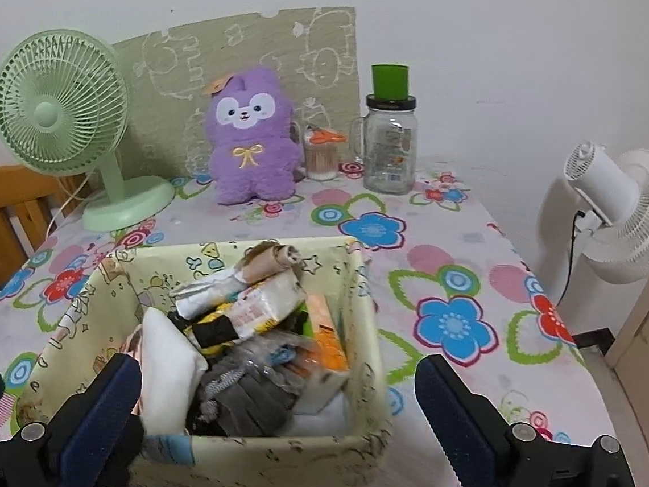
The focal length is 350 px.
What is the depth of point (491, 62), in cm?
47.0
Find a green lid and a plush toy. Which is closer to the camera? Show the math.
Green lid: pixel (388, 79), depth: about 40.4 cm
Plush toy: pixel (256, 159), depth: about 48.2 cm
Comparison: 40.4 < 48.2
Answer: green lid
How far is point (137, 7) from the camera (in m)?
0.45
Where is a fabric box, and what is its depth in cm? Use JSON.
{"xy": [252, 469], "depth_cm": 13.1}
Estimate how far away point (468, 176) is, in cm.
60.4
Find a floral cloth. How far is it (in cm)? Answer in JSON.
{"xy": [451, 290], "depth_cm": 31.7}
